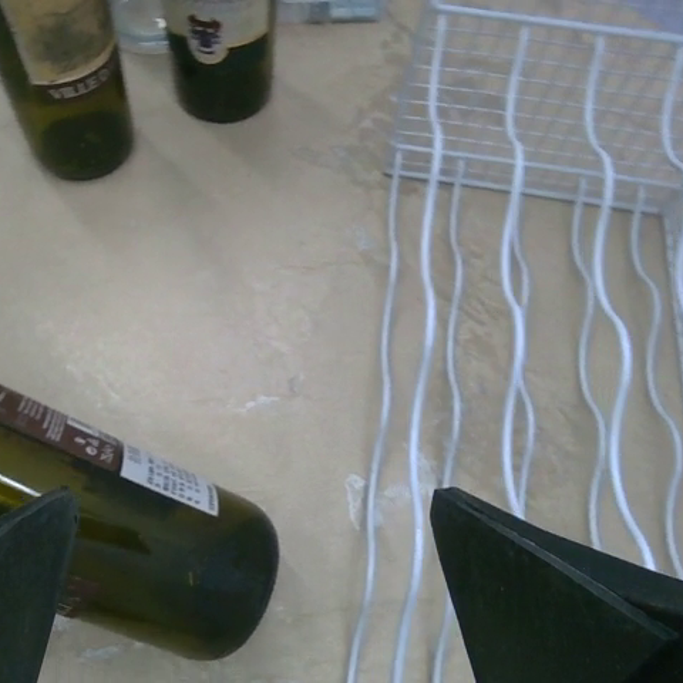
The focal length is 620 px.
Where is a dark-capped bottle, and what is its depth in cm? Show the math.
Pixel: (219, 29)
Opposite edges: (172, 61), (272, 61)
Span in pixels = 272 - 172 = 100 px
True span ≈ 6.7 cm
Distance from the camera = focal length * true span / span in pixels = 620 * 6.7 / 100 = 41.5 cm
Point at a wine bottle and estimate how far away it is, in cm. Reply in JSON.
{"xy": [49, 36], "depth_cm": 32.1}
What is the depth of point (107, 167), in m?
0.420
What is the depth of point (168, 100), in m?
0.461
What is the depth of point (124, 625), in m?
0.245
